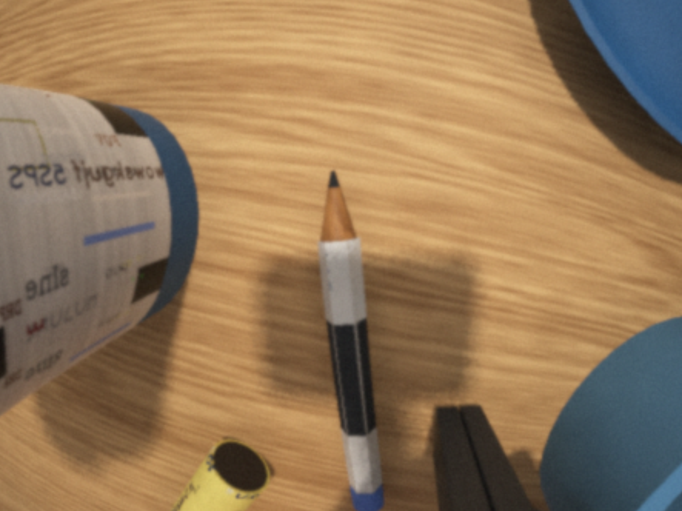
The direct distance between the spot at pixel (284, 251) and the pencil at (350, 348) works out to 3.1 cm.
From where the picture was taken, the pencil at (350, 348) is about 9.4 cm away.
Measured in 3D, the distance from the battery at (211, 502) to the spot at pixel (276, 170) is 9.9 cm.
The range from the camera to the battery at (211, 502) is 9.8 cm.
